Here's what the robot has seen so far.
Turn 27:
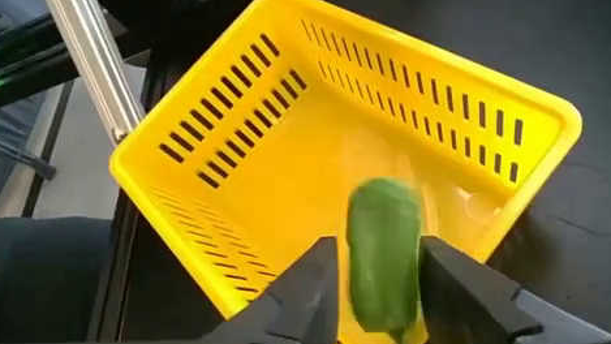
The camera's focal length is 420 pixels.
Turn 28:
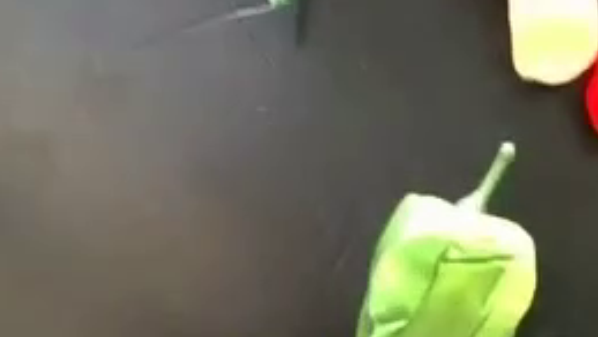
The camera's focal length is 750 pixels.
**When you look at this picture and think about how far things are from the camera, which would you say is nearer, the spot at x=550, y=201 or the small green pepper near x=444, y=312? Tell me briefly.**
I'd say the small green pepper near x=444, y=312.

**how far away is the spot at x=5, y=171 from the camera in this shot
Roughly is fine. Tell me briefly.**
Maybe 6 inches.

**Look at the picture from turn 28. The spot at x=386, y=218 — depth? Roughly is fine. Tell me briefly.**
It's about 5 inches away.

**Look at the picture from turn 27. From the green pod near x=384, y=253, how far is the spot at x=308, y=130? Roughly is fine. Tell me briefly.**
Around 5 inches.

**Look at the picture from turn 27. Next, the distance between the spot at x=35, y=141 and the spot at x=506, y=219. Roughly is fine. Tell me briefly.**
Straight line: 94 inches.

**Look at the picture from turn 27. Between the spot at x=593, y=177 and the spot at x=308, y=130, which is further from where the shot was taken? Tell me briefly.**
The spot at x=308, y=130 is deeper.

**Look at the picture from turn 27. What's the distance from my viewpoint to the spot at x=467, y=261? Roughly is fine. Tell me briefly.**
The camera is 3 inches from the spot at x=467, y=261.

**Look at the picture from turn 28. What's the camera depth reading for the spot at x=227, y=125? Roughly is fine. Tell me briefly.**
The camera is 6 inches from the spot at x=227, y=125.

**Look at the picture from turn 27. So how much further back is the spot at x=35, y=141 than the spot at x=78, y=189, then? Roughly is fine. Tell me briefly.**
12 inches, approximately.

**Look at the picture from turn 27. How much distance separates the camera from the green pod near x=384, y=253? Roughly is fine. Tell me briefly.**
About 4 inches.

